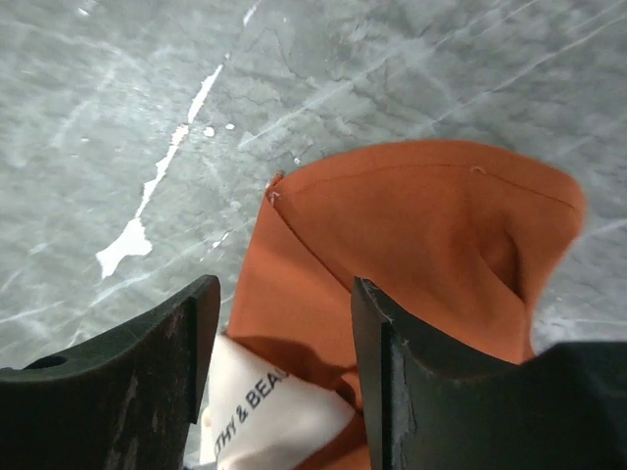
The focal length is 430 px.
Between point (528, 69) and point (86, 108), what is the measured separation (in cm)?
16.4

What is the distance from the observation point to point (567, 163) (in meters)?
0.162

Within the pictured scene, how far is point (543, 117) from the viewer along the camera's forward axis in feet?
0.508

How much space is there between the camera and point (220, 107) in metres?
0.160

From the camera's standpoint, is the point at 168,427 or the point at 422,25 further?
the point at 422,25

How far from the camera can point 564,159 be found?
0.162 metres

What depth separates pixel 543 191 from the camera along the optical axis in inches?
6.29

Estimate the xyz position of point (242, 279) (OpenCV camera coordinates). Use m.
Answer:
(-0.032, 0.020, 0.190)

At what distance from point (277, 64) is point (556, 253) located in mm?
127

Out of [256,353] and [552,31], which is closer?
[552,31]

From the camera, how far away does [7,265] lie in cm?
20.1

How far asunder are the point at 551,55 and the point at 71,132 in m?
0.182

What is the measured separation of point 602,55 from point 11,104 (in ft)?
0.720

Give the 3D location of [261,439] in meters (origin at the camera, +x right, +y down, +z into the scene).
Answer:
(-0.023, 0.090, 0.186)

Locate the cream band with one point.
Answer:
(270, 411)

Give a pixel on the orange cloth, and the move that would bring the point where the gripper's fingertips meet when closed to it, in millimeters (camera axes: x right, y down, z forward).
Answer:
(412,235), offset (50, -18, 23)

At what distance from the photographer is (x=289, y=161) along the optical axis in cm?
16.8

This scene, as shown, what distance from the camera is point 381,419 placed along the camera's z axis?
9.1 centimetres

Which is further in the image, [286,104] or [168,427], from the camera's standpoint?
[286,104]
